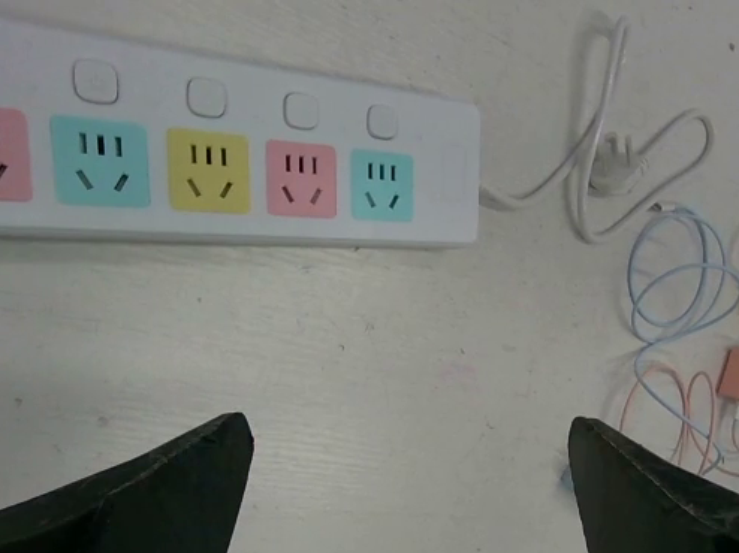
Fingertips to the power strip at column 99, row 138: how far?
Close to 18.6 cm.
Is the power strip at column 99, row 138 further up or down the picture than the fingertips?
In the picture, the power strip at column 99, row 138 appears further up.
